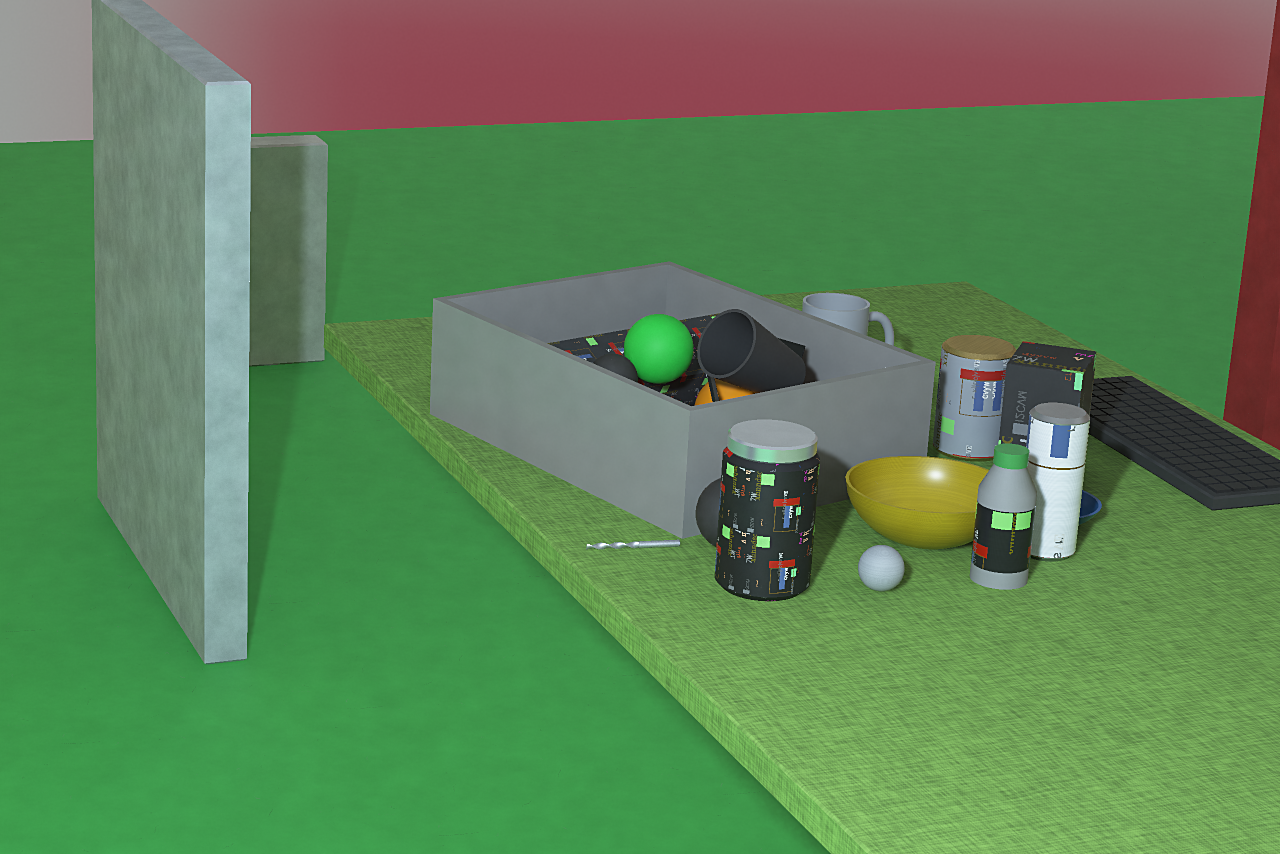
> How far does the keyboard at pixel x=1182, y=446 sit from the cup at pixel x=747, y=354?
A: 0.71 metres
B: 0.29 metres
C: 0.19 metres
D: 0.46 metres
D
> Estimate the true distance between the can at pixel x=970, y=396 and the point at x=1016, y=375.
A: 0.02 metres
B: 0.04 metres
C: 0.06 metres
D: 0.09 metres
D
> Find the depth of the bowl at pixel x=917, y=491.
A: 2.49 metres
B: 5.00 metres
C: 10.04 metres
A
